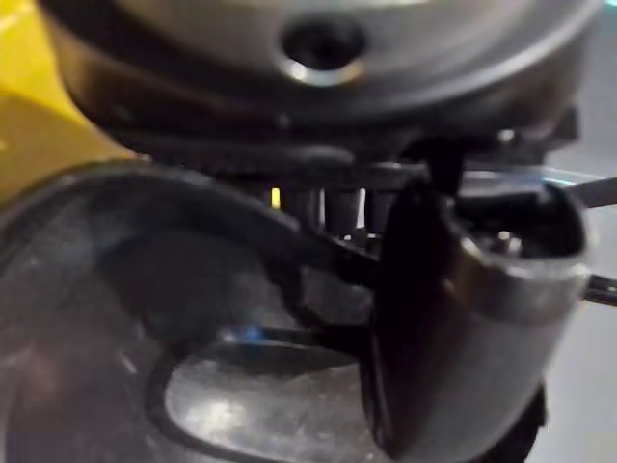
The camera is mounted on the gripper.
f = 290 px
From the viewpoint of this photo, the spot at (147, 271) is 8.2cm away.
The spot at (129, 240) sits 7.7cm from the camera.
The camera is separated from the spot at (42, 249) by 7.0cm.
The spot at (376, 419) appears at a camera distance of 7.2cm.
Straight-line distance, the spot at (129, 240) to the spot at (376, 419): 8.0cm.
